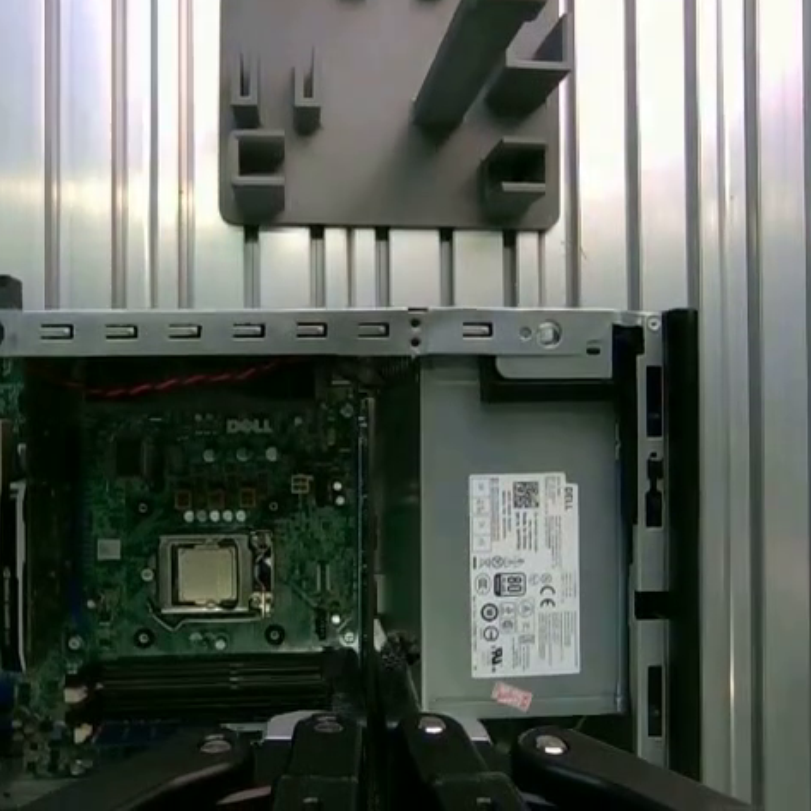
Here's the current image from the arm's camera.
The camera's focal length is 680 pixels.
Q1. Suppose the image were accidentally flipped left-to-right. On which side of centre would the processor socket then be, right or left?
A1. right

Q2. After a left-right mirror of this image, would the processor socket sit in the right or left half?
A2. right

